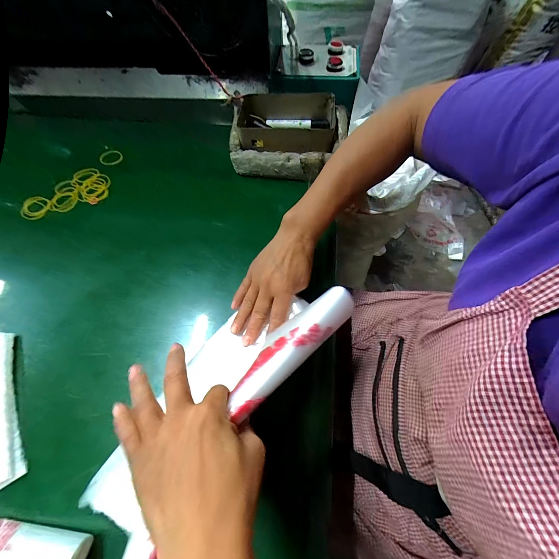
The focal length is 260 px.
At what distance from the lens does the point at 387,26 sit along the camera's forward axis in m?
1.12

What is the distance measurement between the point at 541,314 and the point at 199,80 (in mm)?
625

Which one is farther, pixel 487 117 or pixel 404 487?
pixel 404 487

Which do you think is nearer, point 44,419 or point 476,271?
point 476,271

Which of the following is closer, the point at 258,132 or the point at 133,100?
the point at 258,132

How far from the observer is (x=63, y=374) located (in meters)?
0.35

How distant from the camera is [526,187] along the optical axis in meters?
0.20

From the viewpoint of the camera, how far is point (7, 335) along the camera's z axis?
364 mm

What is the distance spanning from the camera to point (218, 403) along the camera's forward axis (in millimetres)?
207

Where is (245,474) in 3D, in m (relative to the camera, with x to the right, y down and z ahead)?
(-0.023, 0.130, 0.177)

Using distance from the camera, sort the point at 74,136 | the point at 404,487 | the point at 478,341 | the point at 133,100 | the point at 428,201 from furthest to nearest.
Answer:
the point at 428,201 → the point at 74,136 → the point at 133,100 → the point at 404,487 → the point at 478,341

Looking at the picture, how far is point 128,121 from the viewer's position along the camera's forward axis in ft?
1.89

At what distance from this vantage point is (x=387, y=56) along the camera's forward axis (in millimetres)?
1112

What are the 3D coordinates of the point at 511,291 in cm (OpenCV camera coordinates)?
(17.5, 0.9, 19.8)

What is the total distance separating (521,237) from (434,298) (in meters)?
0.25

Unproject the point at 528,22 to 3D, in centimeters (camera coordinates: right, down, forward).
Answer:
(107.3, -110.8, 111.6)

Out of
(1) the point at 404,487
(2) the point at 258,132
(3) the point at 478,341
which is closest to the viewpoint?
(3) the point at 478,341

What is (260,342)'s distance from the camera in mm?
347

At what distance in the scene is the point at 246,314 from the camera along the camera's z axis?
348mm

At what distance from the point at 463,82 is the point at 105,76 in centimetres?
64.4

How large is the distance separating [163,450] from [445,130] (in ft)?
1.22

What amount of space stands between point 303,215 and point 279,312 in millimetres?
128

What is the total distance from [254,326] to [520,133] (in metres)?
0.31
